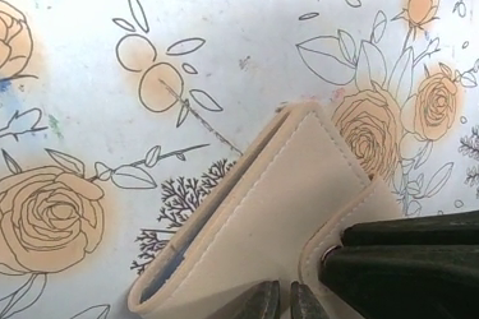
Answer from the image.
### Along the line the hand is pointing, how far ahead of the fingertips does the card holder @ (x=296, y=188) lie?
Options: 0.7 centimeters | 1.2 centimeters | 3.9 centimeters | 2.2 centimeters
2.2 centimeters

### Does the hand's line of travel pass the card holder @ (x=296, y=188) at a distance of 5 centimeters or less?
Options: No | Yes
Yes

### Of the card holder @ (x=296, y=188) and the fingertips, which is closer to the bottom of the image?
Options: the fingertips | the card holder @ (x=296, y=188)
the fingertips

